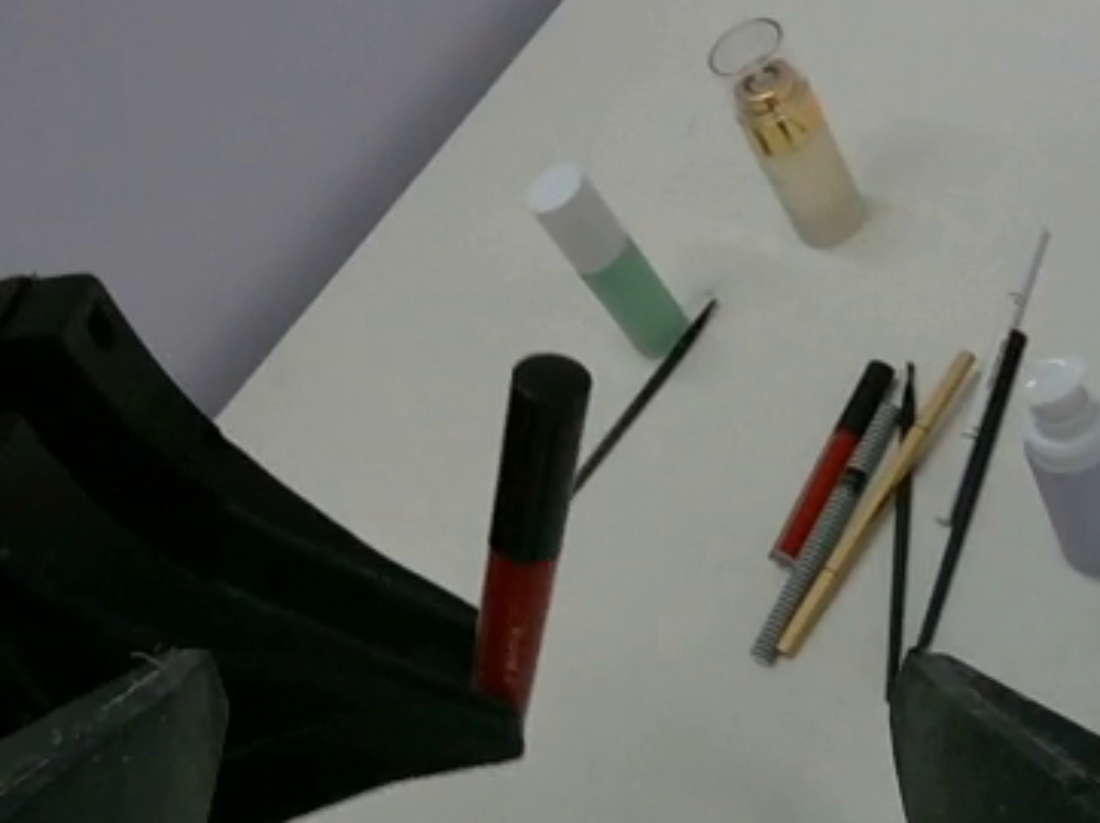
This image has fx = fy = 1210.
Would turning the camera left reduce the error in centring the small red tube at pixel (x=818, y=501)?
No
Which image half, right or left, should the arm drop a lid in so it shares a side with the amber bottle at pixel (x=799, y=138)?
Right
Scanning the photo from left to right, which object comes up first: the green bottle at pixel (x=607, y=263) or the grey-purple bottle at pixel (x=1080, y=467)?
The green bottle
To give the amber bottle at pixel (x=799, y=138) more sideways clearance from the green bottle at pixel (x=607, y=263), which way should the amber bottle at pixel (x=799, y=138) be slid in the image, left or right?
Right
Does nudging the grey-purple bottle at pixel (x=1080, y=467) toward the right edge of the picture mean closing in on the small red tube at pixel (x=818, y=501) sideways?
No
